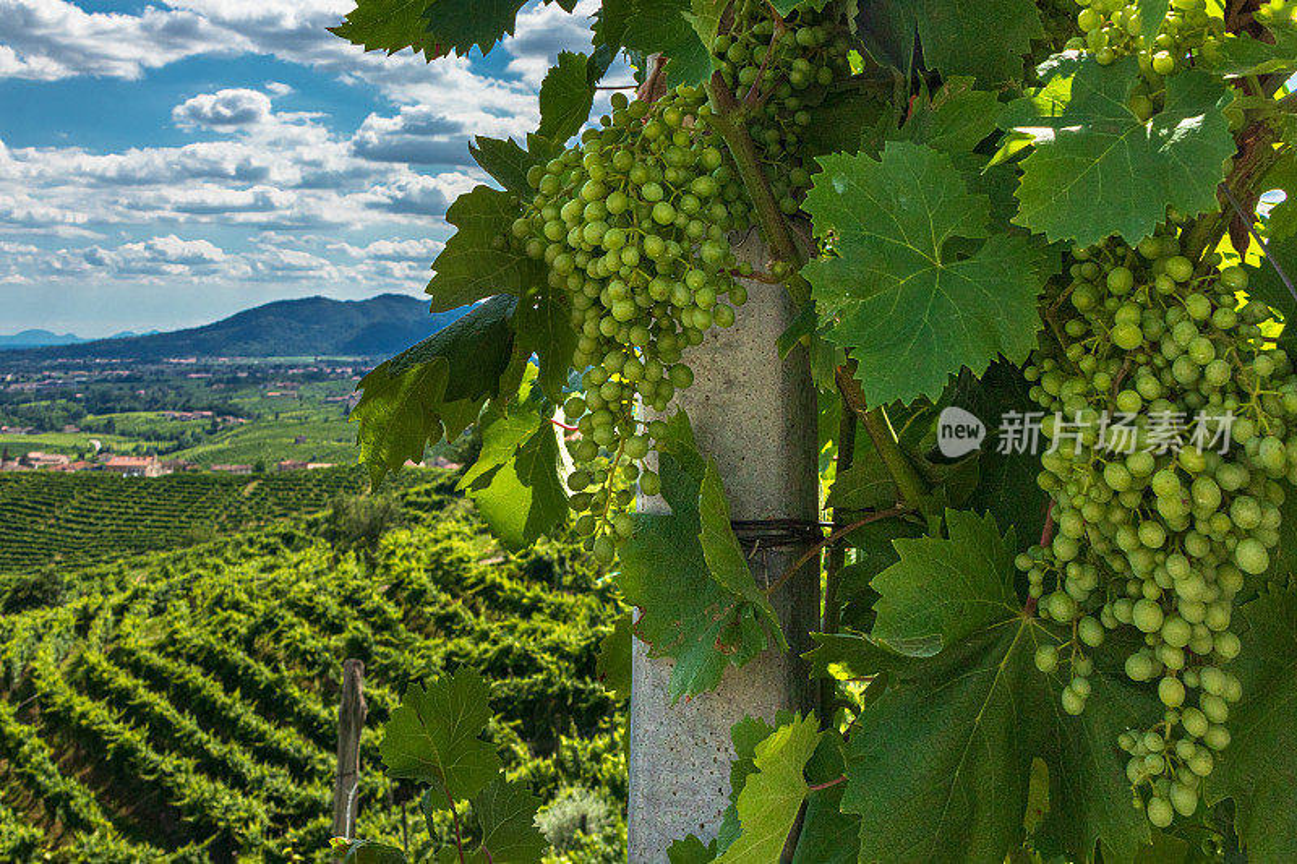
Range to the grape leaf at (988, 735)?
22.0 inches

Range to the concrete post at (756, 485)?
25.8 inches

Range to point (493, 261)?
25.4 inches

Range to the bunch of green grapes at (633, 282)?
21.9 inches

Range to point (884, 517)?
25.7 inches

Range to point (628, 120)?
23.0 inches

